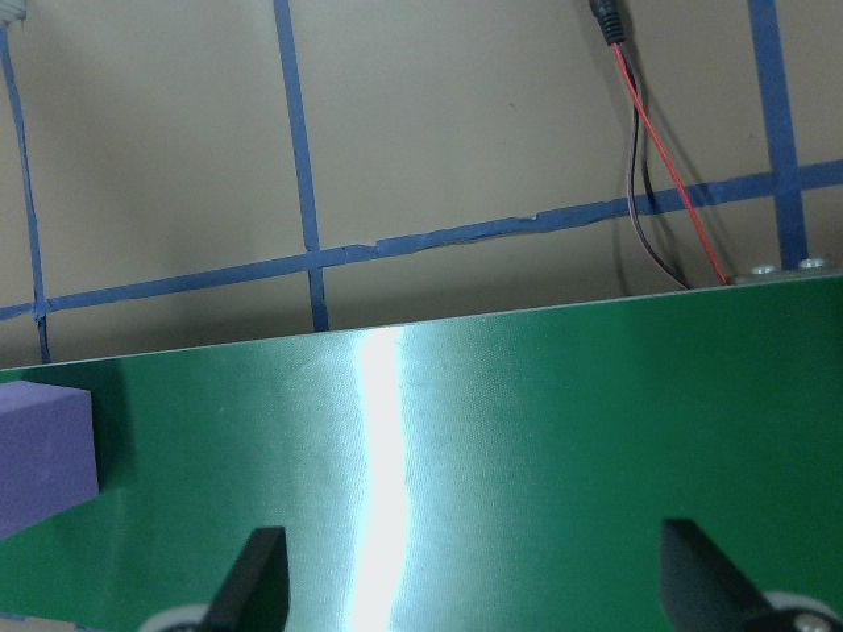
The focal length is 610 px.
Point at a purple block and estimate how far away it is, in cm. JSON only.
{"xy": [48, 466], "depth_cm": 31.1}
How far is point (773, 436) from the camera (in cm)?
20.2
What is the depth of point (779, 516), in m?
0.202
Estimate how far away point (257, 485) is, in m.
0.289
